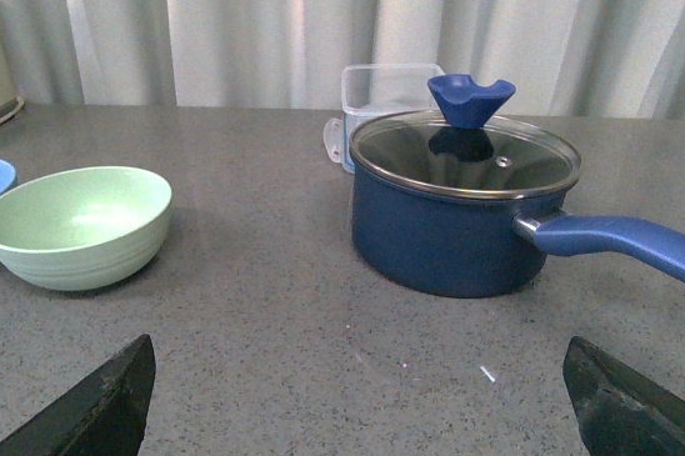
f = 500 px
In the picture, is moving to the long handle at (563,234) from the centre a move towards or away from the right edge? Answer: towards
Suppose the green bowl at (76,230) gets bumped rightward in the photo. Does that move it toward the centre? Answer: yes
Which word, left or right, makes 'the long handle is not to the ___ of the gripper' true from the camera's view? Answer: left
